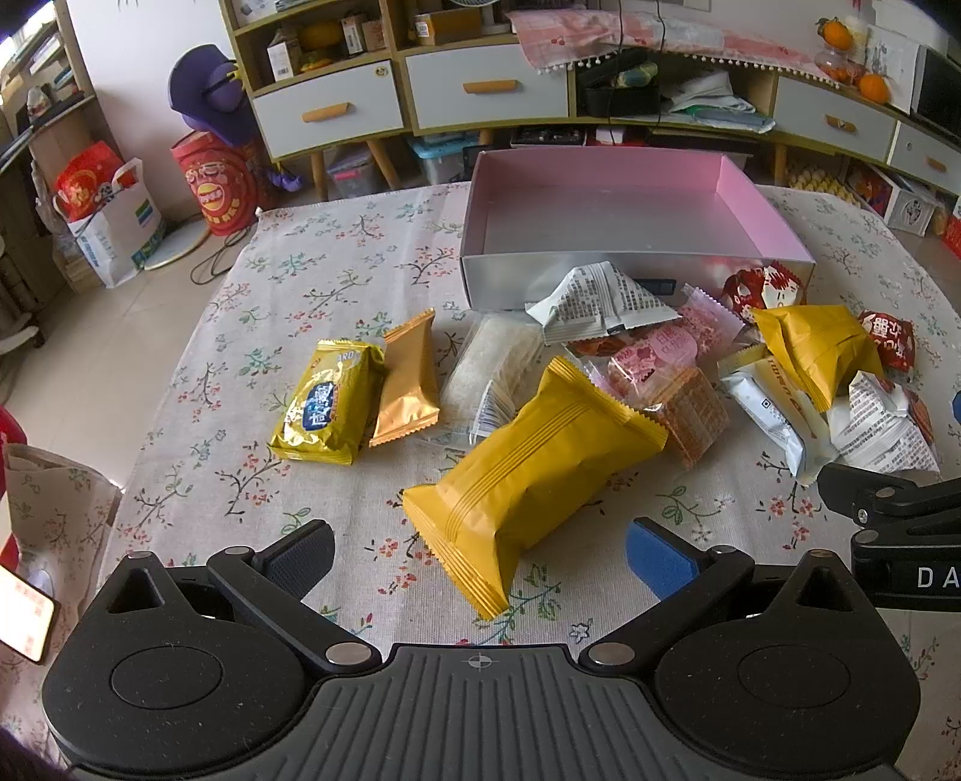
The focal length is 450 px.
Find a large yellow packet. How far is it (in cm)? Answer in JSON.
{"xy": [529, 475], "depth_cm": 18.0}
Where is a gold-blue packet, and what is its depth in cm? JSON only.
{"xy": [328, 409], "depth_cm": 24.2}
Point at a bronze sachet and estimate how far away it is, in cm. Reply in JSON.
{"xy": [409, 379], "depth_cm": 24.8}
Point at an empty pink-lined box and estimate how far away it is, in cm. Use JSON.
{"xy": [745, 199], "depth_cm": 31.9}
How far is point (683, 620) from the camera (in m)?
0.067
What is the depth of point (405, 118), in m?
0.892
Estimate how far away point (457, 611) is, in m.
0.190
